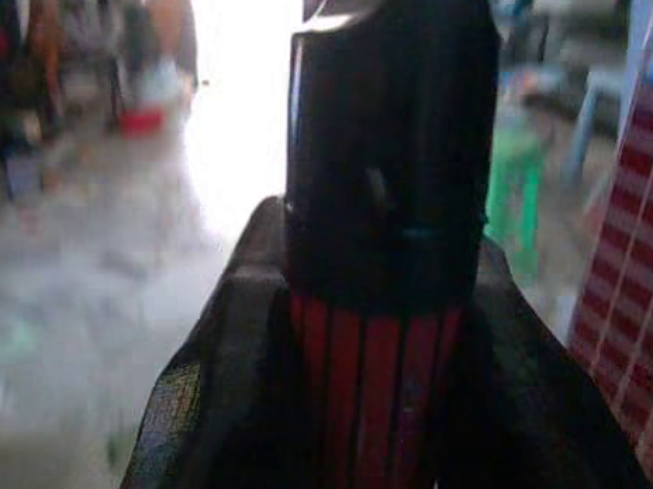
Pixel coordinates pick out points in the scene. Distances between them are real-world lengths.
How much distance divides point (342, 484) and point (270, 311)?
2.5 cm

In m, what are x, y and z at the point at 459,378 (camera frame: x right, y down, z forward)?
(0.015, 0.016, 0.067)

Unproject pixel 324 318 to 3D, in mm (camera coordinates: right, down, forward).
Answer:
(0, 8, 64)

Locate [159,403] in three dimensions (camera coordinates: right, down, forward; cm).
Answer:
(-1.8, 1.7, 6.1)

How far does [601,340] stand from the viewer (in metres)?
0.721

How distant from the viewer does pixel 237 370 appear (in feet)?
0.199

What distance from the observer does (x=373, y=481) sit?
0.238ft

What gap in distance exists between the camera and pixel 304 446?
2.56 inches

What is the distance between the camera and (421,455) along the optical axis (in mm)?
72

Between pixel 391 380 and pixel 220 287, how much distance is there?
0.99 inches

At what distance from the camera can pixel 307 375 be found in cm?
6.8

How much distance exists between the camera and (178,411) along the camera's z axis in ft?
0.191

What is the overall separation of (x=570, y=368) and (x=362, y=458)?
27 millimetres

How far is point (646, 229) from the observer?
63.5cm

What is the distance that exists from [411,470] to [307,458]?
1.5cm

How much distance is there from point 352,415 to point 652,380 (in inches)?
27.82

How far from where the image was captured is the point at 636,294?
2.165ft
